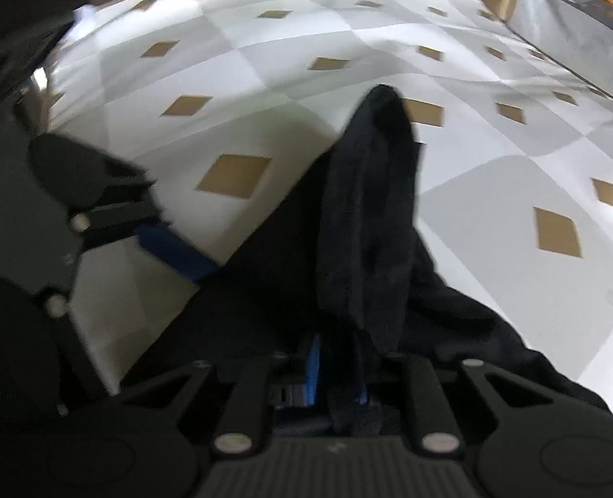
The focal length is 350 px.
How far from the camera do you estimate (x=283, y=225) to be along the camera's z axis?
20.5 centimetres

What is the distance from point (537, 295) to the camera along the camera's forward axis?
193 millimetres

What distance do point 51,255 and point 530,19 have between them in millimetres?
1732

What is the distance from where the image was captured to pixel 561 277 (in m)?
0.199

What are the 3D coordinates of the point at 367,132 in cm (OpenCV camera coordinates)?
(3.2, -6.3, 17.9)

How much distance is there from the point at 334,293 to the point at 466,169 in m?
0.182

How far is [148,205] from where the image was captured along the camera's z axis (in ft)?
0.530

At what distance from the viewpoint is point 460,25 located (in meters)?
0.570

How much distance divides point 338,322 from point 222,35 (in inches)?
18.36

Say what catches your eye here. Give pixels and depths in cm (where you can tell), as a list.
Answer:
- dark garment (366, 225)
- tabletop (540, 159): 32.3 cm

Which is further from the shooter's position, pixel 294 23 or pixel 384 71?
pixel 294 23

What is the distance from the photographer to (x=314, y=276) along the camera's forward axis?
0.176 meters

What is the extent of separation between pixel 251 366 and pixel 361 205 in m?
0.118

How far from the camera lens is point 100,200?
0.436 ft

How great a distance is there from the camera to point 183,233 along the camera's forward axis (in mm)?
223

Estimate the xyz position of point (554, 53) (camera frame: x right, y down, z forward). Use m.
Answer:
(1.037, -0.858, 1.041)

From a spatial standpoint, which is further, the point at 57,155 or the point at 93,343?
the point at 93,343
